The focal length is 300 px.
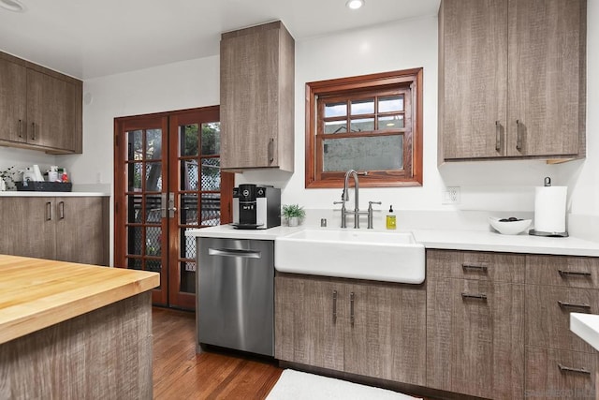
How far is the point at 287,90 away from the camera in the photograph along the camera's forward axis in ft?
8.10

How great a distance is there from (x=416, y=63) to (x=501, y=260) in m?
1.54

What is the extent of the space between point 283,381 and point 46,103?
359cm

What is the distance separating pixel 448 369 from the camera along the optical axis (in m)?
1.66

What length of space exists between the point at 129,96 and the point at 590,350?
4.19m

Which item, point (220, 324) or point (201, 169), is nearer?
point (220, 324)

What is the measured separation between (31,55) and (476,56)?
154 inches

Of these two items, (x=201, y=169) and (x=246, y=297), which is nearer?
(x=246, y=297)

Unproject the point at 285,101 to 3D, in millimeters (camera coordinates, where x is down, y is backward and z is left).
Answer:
(-789, -2426, 109)

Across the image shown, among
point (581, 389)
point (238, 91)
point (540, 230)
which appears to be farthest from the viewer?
point (238, 91)

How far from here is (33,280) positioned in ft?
2.53

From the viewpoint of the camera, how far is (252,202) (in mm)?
2285

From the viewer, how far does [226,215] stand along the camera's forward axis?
9.53 ft

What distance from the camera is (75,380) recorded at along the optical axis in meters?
0.67

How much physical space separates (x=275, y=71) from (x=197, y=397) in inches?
87.4

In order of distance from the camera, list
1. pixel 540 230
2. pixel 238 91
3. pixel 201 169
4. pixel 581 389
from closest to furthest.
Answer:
pixel 581 389 < pixel 540 230 < pixel 238 91 < pixel 201 169

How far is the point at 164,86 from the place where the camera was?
3.16 metres

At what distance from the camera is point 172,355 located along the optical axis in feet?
7.21

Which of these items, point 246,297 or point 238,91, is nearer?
point 246,297

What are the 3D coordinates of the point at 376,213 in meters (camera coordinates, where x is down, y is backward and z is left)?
(0.10, -2.38, -0.61)

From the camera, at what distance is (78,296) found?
0.66m

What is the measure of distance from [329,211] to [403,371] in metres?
1.21

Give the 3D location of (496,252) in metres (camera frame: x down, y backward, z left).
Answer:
(0.27, -1.58, -1.03)
